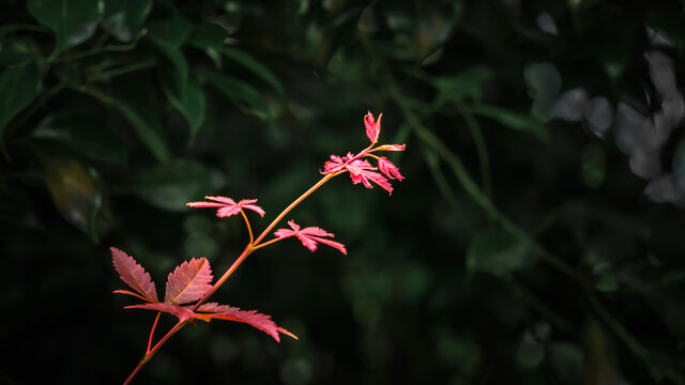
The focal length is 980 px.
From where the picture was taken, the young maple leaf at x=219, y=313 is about 34.2 centimetres away.
